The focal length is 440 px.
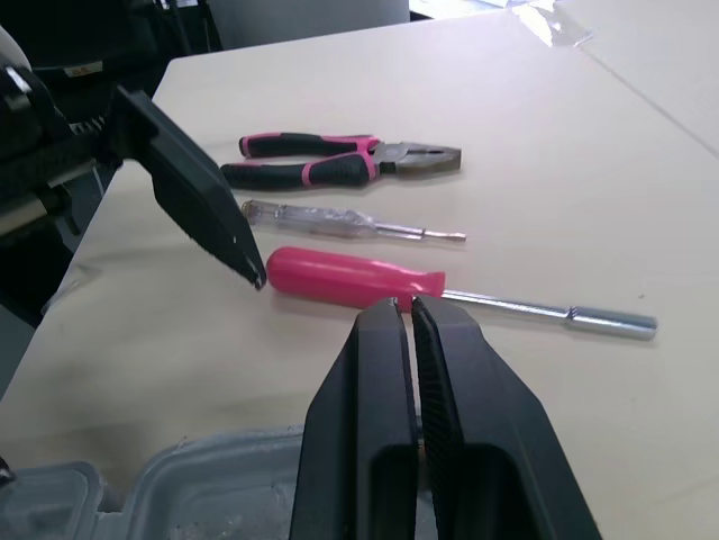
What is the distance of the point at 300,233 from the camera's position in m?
0.265

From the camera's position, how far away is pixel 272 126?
1.180ft

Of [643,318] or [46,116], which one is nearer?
[46,116]

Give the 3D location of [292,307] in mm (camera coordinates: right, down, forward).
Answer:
(-36, 19, 227)

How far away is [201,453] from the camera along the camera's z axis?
151mm

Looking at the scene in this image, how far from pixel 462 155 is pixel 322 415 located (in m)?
0.269

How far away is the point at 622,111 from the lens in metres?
0.326

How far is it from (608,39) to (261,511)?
48.5 cm

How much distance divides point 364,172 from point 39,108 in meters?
0.173

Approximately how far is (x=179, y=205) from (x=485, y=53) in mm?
372

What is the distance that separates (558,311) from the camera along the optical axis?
206 millimetres

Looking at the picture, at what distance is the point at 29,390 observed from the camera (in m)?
0.208

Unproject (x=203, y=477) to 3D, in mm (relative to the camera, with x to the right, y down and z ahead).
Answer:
(-57, 73, 154)

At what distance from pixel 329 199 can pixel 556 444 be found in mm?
240

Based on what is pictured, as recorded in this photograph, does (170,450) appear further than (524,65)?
No

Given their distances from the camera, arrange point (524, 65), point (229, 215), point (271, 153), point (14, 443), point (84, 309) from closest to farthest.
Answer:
1. point (229, 215)
2. point (14, 443)
3. point (84, 309)
4. point (271, 153)
5. point (524, 65)

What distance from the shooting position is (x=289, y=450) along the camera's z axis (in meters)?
0.152

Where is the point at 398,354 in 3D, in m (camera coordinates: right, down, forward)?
(0.006, 0.013, 0.071)

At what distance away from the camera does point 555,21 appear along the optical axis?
1.499 feet

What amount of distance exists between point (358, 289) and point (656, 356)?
13.7 cm

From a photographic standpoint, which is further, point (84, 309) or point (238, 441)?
point (84, 309)

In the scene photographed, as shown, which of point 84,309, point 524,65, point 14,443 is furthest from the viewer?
point 524,65

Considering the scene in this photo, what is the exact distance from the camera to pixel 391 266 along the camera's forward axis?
0.701 feet
